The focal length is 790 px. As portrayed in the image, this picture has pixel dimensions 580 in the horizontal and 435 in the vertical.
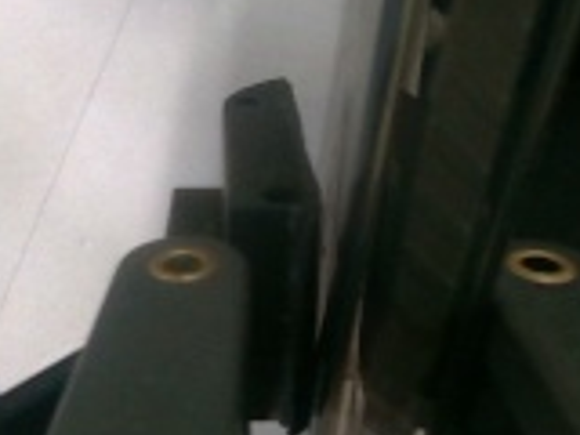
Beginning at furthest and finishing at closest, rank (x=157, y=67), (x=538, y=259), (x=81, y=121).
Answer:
(x=157, y=67) → (x=81, y=121) → (x=538, y=259)

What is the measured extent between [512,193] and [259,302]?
0.105ft

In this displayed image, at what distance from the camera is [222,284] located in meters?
0.078

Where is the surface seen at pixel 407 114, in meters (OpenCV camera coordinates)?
(0.010, -0.009, 0.067)

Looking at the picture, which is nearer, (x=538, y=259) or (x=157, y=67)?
(x=538, y=259)

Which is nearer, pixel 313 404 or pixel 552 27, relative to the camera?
pixel 552 27

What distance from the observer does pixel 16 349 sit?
166 millimetres

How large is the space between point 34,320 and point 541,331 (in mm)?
128

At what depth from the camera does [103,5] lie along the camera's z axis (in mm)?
239

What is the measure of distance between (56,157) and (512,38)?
0.513 feet

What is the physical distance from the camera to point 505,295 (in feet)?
0.258

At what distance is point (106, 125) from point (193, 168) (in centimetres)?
2.6

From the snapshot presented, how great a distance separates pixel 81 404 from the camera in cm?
6.1

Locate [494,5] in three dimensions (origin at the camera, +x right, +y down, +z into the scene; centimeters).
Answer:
(1.6, -1.6, 6.2)

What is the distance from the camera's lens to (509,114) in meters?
0.067

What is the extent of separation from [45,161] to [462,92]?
0.152 metres

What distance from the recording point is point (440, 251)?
0.074 metres

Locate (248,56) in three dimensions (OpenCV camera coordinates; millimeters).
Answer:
(-14, -52, 255)

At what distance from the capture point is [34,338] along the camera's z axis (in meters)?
0.170

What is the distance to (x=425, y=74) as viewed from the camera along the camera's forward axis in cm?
6.5

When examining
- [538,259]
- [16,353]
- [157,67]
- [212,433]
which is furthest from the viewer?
[157,67]

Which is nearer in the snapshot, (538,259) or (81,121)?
(538,259)
